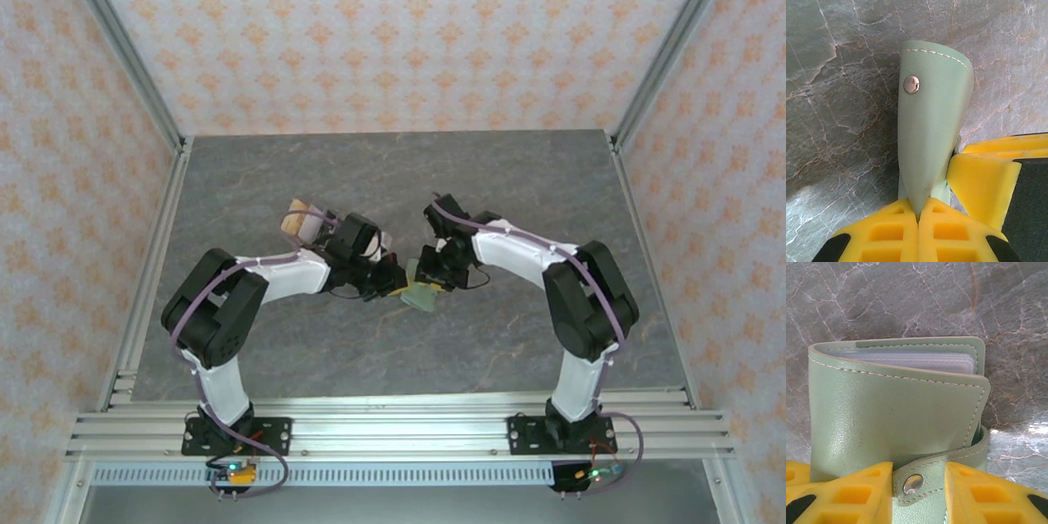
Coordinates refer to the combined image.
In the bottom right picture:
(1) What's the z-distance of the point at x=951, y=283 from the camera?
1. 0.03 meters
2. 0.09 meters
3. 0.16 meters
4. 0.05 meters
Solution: 2.
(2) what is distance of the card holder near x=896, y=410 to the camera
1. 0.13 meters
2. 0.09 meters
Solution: 2.
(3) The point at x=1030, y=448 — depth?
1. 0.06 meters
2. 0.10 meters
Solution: 2.
